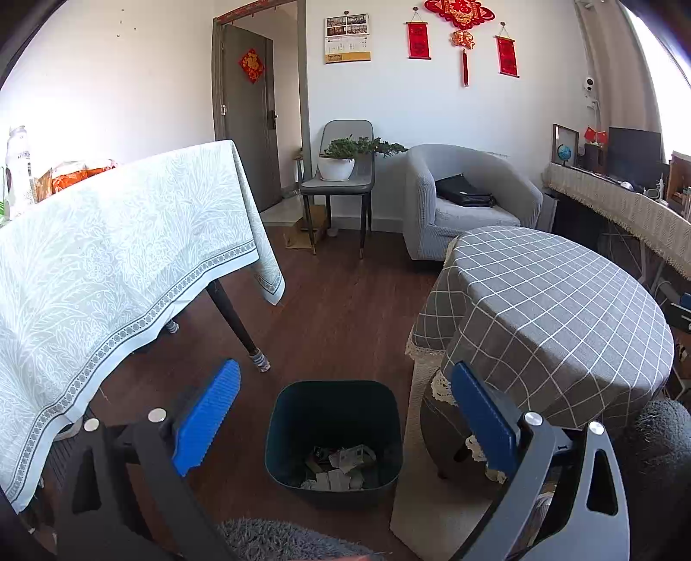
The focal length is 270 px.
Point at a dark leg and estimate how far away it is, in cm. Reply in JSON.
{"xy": [305, 199], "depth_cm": 150.7}
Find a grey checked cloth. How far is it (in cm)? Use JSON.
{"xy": [545, 320], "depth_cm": 25.1}
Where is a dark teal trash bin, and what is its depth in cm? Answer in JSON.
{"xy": [344, 414], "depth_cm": 54.7}
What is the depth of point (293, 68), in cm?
211.9
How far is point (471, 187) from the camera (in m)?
1.400
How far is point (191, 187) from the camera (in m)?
0.413
